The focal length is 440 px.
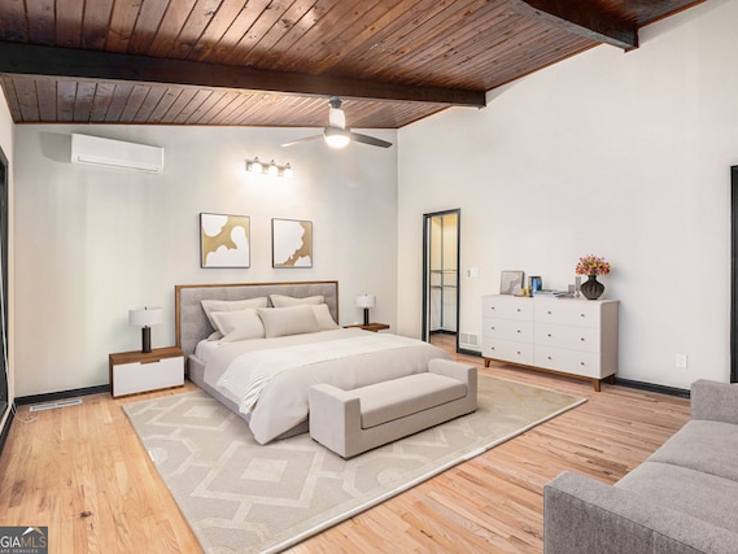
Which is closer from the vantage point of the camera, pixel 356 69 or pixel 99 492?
pixel 99 492

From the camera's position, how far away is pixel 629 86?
4.42 metres

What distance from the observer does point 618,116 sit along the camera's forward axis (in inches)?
178

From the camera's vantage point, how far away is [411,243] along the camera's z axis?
6910 mm

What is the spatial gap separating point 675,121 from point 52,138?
235 inches

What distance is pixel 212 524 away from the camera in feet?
7.23

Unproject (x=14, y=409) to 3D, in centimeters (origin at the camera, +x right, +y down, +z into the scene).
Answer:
(-313, 117, 397)

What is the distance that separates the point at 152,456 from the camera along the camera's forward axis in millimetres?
3006

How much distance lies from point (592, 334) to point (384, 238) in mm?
3457

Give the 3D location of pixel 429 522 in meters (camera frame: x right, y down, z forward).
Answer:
(0.31, 1.24, 2.21)

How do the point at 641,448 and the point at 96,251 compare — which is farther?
the point at 96,251

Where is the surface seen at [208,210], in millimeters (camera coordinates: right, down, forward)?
(-1888, -779, 5223)

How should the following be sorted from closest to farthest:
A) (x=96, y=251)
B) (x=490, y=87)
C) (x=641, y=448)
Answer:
(x=641, y=448), (x=96, y=251), (x=490, y=87)

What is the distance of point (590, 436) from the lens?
3.26 meters

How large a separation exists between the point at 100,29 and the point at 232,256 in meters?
2.89

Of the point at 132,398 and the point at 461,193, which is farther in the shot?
the point at 461,193

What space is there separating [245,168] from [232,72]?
1.94 m

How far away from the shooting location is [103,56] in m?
3.12

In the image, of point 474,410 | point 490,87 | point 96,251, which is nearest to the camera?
point 474,410

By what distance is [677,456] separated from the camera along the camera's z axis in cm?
189

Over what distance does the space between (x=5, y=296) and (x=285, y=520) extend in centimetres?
317

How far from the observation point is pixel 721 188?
3.87 meters

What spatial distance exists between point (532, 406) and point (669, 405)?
1267mm
